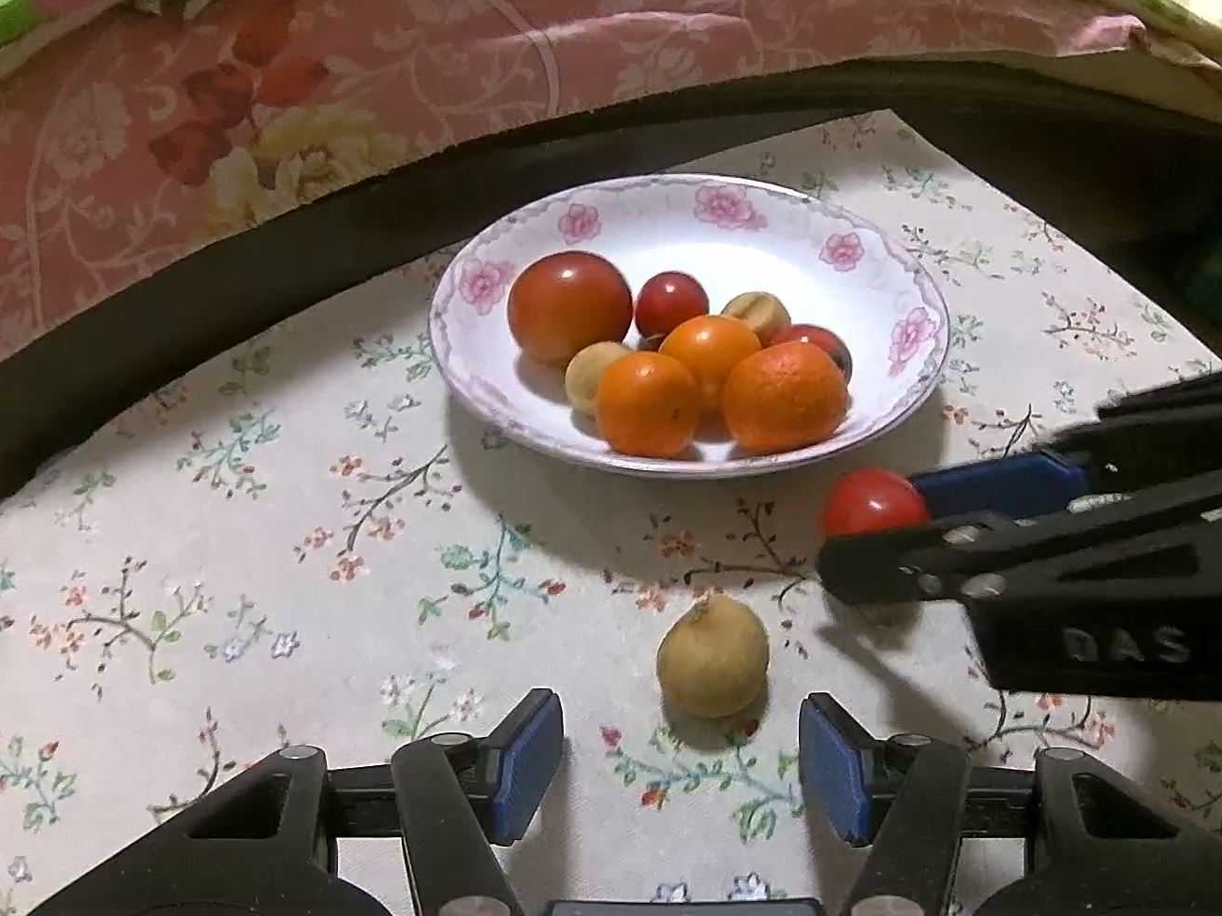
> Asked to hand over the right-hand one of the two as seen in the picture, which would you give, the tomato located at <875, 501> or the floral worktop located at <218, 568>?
the tomato
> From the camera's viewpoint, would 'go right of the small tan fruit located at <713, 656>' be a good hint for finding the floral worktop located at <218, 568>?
no
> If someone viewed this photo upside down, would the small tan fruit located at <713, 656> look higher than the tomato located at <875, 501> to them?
yes
